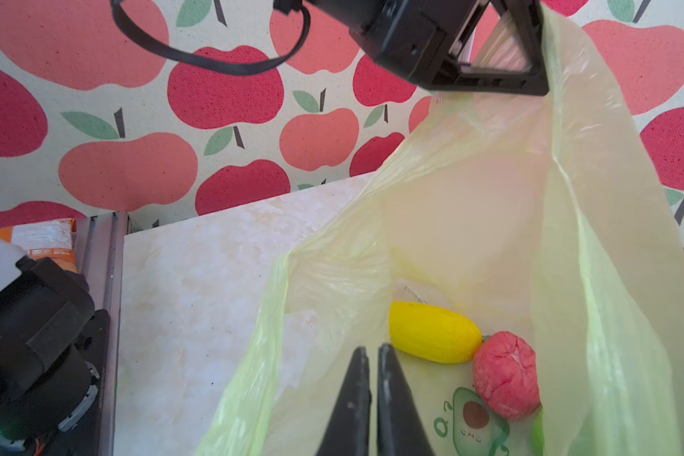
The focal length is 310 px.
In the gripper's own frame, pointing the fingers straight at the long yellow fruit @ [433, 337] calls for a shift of 70mm right and 211mm down.
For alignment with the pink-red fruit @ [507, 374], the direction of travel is right.
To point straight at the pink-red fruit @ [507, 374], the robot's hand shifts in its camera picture down.
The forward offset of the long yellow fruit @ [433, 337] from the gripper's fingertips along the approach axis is 174mm.
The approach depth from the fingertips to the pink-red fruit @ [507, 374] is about 132mm.
